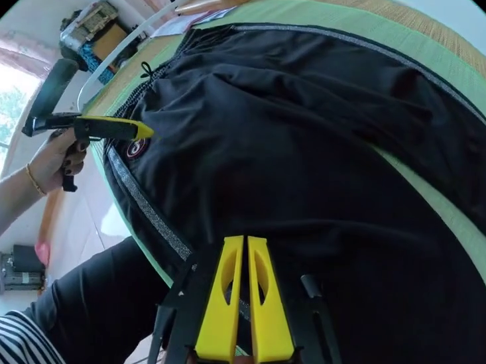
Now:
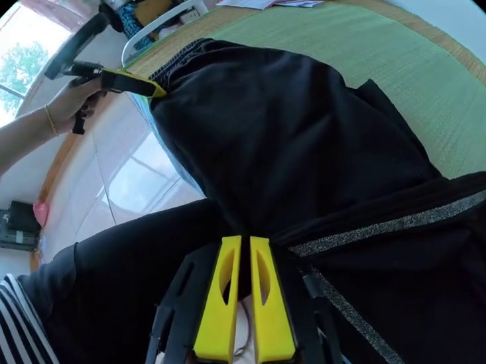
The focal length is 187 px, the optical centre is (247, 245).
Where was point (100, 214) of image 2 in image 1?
[96, 244]
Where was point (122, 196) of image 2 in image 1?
[112, 225]
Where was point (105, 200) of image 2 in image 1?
[97, 234]
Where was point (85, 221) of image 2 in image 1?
[81, 255]
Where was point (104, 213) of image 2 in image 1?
[98, 243]
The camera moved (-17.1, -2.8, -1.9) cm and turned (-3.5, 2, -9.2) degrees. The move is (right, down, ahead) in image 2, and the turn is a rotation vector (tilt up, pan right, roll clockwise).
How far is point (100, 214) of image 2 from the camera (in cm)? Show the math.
In image 1: (96, 244)
Lens distortion: too large to triangulate
Estimated depth ≈ 156.0 cm
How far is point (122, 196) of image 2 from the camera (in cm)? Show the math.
In image 1: (112, 225)
Lens distortion: too large to triangulate
Estimated depth ≈ 146.8 cm
